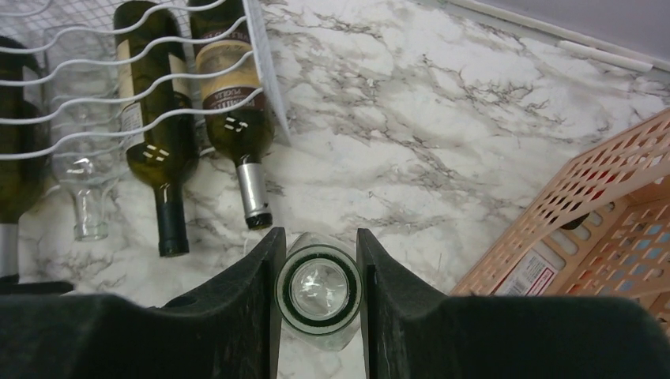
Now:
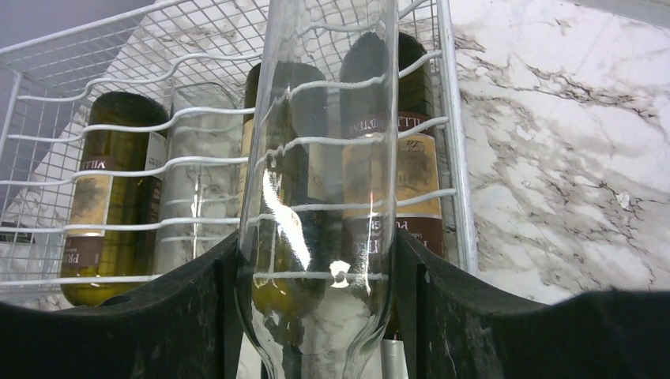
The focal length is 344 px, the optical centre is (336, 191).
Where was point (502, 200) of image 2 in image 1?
[307, 92]
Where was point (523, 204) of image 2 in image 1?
[319, 92]
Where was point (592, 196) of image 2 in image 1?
[355, 82]
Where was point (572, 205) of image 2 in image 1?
[345, 89]
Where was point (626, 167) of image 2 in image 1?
[370, 65]
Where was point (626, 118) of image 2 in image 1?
[368, 38]
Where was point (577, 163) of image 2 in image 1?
[346, 65]
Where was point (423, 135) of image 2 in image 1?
[245, 43]
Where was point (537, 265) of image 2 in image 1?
[330, 124]
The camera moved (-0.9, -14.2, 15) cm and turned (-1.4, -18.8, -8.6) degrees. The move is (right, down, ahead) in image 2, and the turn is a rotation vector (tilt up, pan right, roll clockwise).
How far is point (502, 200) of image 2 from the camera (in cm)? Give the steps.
Same point in image 1: (307, 92)
Lens distortion: small
Corrected for the turn = (307, 92) rotated by (1.4, 18.8, 8.6) degrees = (438, 85)
Parallax in y = 85 - 200 = -115 px
Pixels from centre = 85 - 191 = -106 px
Depth = (focal length × move down - pixels from centre × move ahead) / parallax = (344 × (-14.2) - (-106) × 15) / (-115) = (-4884.8 - (-1590)) / (-115) = -3294.8 / (-115) = 28.7 cm
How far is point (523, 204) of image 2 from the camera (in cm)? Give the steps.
Same point in image 1: (319, 92)
Lens distortion: small
Corrected for the turn = (319, 92) rotated by (1.4, 18.8, 8.6) degrees = (451, 85)
Parallax in y = 85 - 204 = -119 px
Pixels from centre = 85 - 191 = -106 px
Depth = (focal length × move down - pixels from centre × move ahead) / parallax = (344 × (-14.2) - (-106) × 15) / (-119) = (-4884.8 - (-1590)) / (-119) = -3294.8 / (-119) = 27.7 cm
